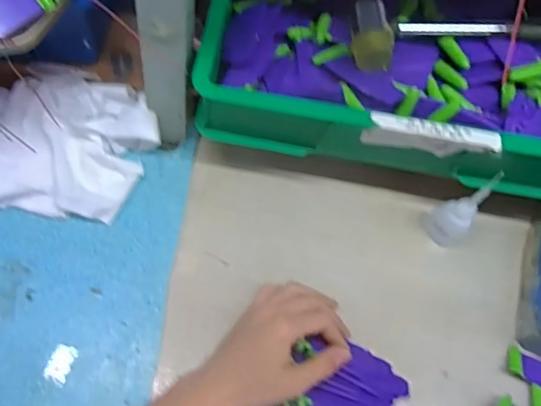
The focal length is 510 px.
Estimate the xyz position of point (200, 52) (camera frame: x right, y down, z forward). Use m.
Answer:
(-0.063, -0.134, 0.440)

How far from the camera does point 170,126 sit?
0.52 m

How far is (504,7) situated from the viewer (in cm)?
51.4

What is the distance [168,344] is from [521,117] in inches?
14.28

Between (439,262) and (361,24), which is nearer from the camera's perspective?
(361,24)

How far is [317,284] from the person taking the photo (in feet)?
1.71

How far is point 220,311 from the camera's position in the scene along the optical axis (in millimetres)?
494

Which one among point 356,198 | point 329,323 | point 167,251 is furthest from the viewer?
point 356,198

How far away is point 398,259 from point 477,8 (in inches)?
9.83

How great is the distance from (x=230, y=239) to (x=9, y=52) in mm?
275

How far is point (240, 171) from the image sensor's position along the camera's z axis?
556 mm

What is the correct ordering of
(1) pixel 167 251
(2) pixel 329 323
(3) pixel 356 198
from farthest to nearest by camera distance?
(3) pixel 356 198, (1) pixel 167 251, (2) pixel 329 323

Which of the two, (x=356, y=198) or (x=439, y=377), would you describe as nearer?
(x=439, y=377)

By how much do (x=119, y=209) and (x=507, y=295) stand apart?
0.39 metres

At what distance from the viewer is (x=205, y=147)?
56.4cm

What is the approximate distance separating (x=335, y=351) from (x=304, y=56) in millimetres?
267

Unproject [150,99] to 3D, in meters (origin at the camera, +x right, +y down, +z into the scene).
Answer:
(-0.121, -0.105, 0.493)

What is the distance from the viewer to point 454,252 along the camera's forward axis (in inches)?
21.56

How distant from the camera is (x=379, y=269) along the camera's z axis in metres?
0.54

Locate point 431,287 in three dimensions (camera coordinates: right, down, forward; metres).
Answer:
(0.148, 0.079, 0.531)

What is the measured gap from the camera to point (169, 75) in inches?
17.96

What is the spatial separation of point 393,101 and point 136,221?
0.880ft

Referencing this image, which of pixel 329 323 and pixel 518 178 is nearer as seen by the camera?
pixel 329 323
